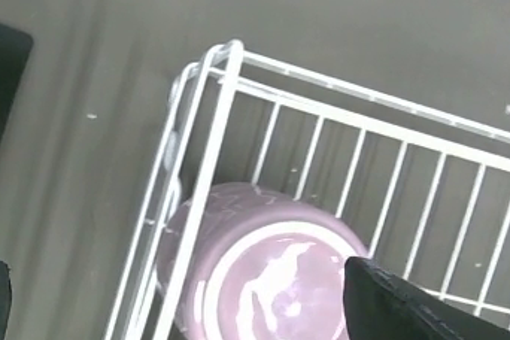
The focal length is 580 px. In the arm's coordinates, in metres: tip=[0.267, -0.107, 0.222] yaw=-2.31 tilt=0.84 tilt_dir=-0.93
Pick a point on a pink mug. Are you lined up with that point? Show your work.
Pink mug: at (260, 315)
Where the gripper would land, going straight down: (110, 212)
Gap right in the picture ≈ 0.050 m
Gap up in the picture ≈ -0.034 m
Picture right, in the arm's axes = (cos(yaw), sin(yaw)) = (cos(-2.31), sin(-2.31)) = (-0.674, -0.739)
Picture up, in the arm's axes = (-sin(yaw), cos(yaw)) = (0.739, -0.674)
Move = gap right * picture right + gap up * picture up = 0.050 * (-0.674, -0.739) + (-0.034) * (0.739, -0.674) = (-0.059, -0.014) m
New position = tip + move = (0.267, -0.107) + (-0.059, -0.014) = (0.208, -0.121) m
Distance to move = sqrt((-0.059)^2 + (-0.014)^2) = 0.061 m
Lined up (within 0.02 m)? 0.061 >= 0.02, so no
